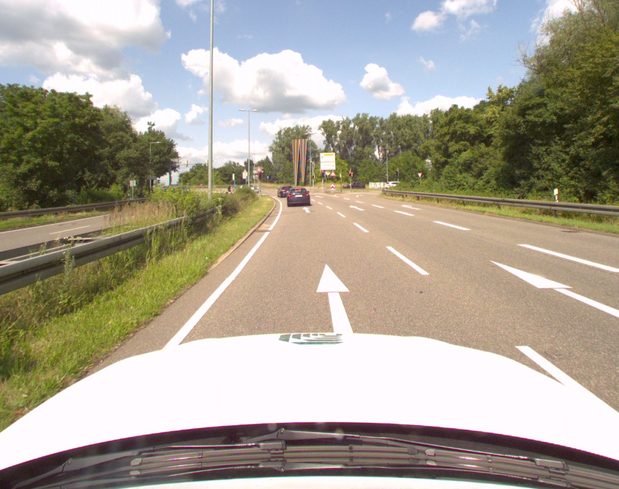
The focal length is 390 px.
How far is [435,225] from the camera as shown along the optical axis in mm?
14224

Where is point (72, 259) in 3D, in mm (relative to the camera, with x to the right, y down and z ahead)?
(-2965, 172, 4894)

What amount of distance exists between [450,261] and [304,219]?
419 inches

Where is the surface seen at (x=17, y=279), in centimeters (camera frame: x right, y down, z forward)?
(-313, 35, 422)

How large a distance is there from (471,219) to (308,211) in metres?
9.24

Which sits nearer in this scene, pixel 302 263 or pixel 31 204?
pixel 302 263

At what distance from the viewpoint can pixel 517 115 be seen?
2018 cm

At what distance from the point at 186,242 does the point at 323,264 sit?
3.91m

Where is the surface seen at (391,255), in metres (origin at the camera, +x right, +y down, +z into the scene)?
(1.76, 0.19, 8.56)

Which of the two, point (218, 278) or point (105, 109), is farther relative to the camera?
point (105, 109)

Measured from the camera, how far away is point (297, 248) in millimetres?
9594

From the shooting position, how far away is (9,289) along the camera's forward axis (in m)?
4.05

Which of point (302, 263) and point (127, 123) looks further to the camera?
point (127, 123)

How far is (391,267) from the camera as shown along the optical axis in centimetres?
727

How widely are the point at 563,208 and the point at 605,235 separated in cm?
304

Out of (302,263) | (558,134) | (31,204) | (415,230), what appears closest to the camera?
(302,263)

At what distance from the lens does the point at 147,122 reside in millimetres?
61978

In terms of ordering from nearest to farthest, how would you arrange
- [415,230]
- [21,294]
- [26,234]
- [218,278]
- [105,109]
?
1. [21,294]
2. [218,278]
3. [415,230]
4. [26,234]
5. [105,109]

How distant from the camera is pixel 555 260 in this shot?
25.5ft

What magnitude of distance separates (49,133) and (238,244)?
22026 mm

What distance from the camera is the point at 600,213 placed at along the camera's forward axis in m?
12.4

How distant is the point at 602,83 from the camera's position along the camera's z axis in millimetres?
17828

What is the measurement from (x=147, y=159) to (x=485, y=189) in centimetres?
3788
